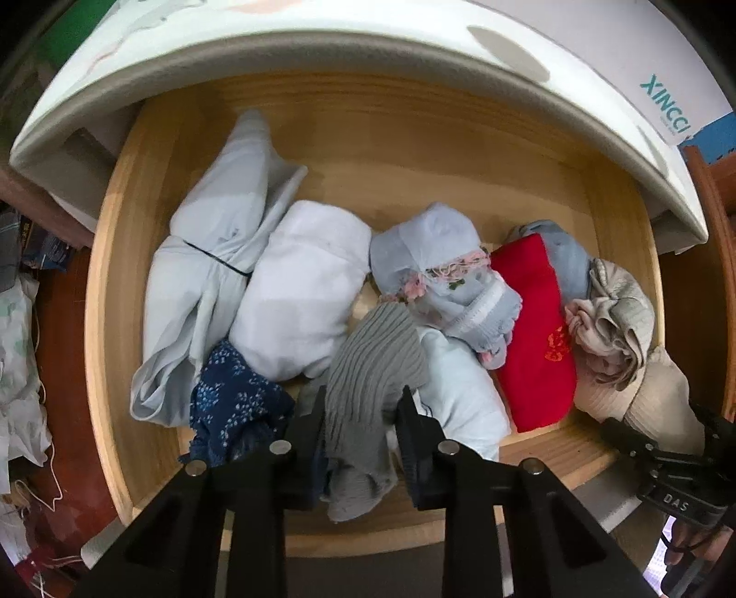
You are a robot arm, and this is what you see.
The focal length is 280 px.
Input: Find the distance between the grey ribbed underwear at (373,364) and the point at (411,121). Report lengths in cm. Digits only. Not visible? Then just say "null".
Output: 19.7
